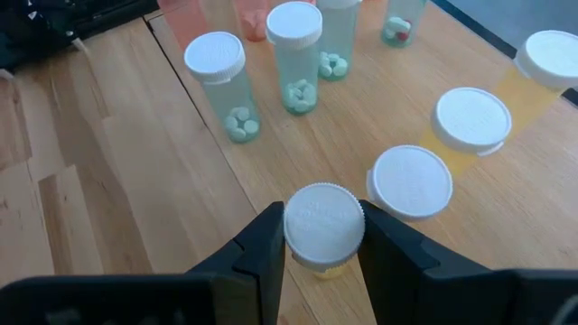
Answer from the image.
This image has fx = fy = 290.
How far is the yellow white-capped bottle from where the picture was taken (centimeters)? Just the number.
8
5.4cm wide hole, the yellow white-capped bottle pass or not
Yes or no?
yes
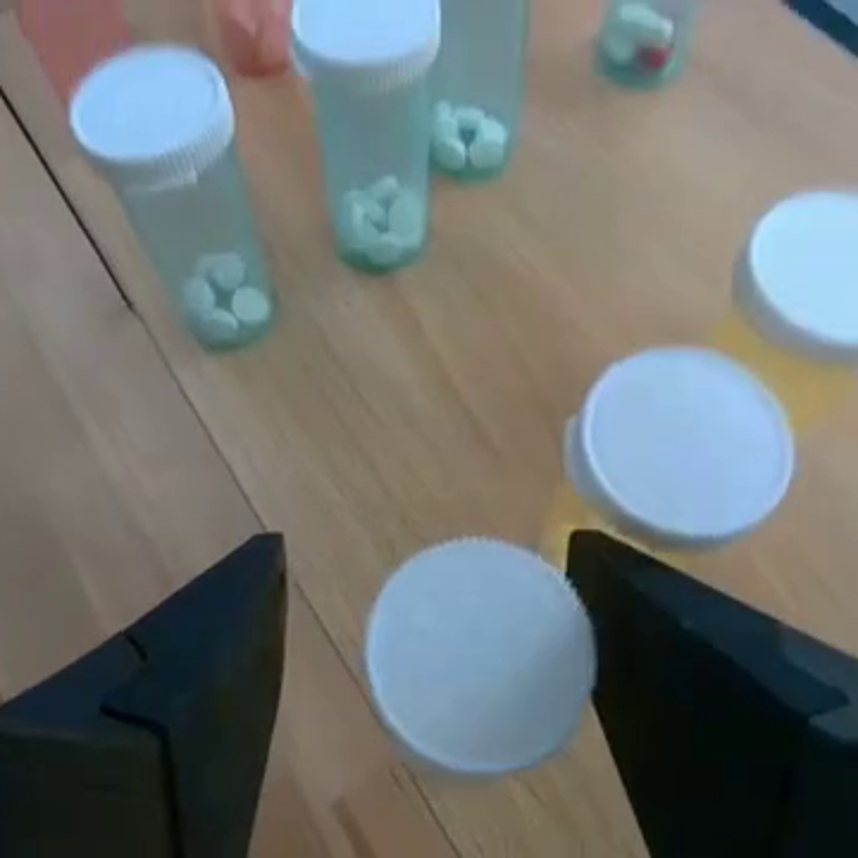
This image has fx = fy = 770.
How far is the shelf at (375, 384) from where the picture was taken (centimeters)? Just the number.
17
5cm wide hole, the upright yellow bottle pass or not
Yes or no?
yes
